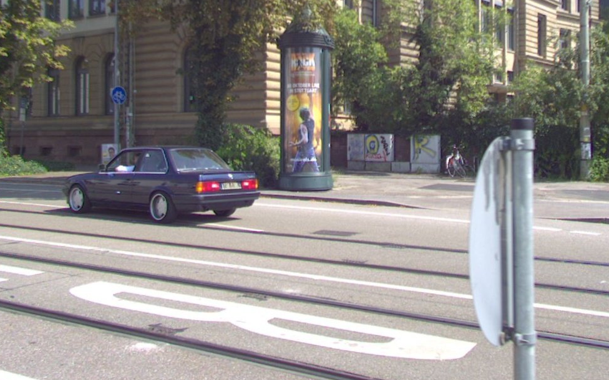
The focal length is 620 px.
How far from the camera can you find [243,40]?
18699 millimetres

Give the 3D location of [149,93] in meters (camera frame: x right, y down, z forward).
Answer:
(-6.93, -4.26, 28.15)

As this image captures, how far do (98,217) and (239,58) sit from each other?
8.01 meters

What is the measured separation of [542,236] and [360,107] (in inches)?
666

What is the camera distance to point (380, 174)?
24207mm

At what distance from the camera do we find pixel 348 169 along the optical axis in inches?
1022

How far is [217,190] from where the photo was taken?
1024 cm

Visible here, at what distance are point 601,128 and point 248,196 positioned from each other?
16009 millimetres

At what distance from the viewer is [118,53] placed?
97.7 feet

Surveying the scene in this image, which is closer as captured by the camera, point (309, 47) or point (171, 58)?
point (309, 47)

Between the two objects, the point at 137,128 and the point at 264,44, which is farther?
the point at 137,128

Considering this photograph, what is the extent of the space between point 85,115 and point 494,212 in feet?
80.1

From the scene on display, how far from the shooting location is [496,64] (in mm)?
23927

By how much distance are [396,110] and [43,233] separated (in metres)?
17.5

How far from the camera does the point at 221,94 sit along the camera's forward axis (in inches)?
739

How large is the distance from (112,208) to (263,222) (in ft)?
9.59

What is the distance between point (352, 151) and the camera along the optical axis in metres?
25.8

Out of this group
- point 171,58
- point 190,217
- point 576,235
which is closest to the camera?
point 576,235

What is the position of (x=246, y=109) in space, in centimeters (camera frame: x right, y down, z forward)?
(-233, -317, 2520)

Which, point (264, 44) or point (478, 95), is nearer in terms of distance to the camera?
point (264, 44)

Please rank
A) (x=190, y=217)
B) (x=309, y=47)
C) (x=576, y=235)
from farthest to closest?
(x=309, y=47)
(x=190, y=217)
(x=576, y=235)

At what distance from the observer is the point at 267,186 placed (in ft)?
35.6

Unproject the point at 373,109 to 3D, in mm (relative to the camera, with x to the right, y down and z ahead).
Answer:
(2824, -3206, 25069)
